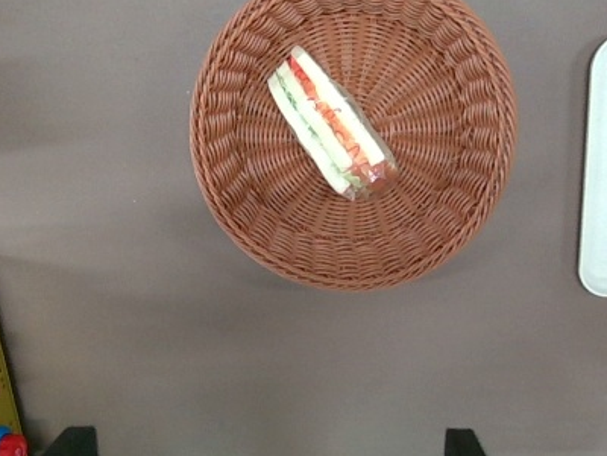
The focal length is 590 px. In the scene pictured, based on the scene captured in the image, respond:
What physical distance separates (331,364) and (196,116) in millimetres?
307

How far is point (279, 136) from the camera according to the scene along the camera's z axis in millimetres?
579

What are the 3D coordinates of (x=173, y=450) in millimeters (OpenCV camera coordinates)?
(-154, 265, 697)

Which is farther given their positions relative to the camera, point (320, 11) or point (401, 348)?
point (401, 348)

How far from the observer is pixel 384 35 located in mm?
547

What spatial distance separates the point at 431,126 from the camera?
0.569 metres

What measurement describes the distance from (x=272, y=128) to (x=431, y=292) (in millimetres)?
241

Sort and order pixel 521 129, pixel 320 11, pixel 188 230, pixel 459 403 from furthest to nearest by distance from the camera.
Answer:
pixel 459 403
pixel 188 230
pixel 521 129
pixel 320 11

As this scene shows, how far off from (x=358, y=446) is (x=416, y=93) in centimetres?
40.6

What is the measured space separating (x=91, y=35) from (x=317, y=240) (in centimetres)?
29.3

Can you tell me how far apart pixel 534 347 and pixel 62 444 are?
1.963 feet

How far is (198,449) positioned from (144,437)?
64mm

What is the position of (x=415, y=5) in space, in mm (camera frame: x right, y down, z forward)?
(97, -192, 511)

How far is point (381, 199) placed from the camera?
0.593 meters

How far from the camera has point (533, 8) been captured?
545 mm

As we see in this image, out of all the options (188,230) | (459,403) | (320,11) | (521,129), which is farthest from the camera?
(459,403)

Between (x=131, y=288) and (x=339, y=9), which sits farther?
(x=131, y=288)

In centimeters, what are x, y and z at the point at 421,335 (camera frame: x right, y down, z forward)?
(13.0, 11.8, 64.1)

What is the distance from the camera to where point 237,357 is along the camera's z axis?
0.659 metres

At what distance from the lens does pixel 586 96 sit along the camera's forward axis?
0.564 m

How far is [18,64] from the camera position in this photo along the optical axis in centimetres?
58.1

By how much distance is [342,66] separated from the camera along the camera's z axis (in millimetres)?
550

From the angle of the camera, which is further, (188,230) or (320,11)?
(188,230)
